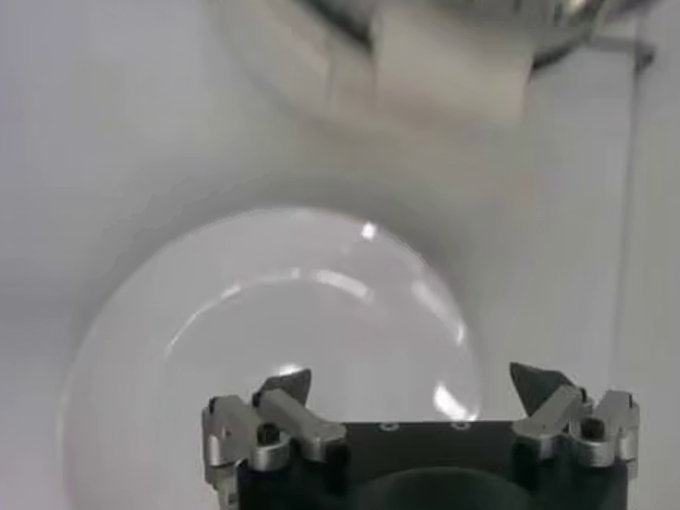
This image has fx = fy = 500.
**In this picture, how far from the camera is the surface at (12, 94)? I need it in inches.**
14.0in

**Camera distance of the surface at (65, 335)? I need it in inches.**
14.1in

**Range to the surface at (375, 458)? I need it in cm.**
14.8cm

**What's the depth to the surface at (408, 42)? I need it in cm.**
22.2cm

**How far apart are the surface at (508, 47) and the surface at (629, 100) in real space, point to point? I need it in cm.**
35.7cm

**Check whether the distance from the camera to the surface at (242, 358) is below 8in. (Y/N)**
N

